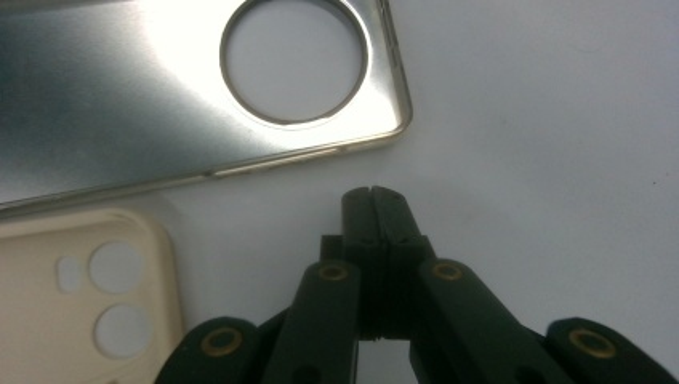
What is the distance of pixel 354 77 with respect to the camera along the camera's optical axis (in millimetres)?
132

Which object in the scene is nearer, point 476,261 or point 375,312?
point 375,312

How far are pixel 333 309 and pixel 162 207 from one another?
0.291 feet

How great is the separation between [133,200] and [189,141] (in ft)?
0.093

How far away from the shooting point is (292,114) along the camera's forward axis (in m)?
0.129

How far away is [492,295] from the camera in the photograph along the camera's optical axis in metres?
0.063

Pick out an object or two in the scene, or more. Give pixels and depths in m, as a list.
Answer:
- beige case (71, 295): 0.116 m
- grey case (162, 88): 0.125 m

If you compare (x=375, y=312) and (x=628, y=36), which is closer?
(x=375, y=312)

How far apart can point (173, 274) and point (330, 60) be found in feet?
0.313

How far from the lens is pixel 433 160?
13.1 centimetres

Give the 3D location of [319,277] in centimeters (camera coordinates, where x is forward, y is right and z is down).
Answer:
(6.8, -0.4, 1.7)

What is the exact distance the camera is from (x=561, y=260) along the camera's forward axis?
5.13 inches

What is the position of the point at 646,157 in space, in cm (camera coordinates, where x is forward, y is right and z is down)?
(13.8, 12.2, -1.4)

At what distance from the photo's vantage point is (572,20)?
0.142 meters

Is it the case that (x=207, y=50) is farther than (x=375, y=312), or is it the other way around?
(x=207, y=50)

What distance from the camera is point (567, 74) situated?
0.139 meters

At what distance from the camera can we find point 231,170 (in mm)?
124

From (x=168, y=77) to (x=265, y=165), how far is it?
0.156 feet
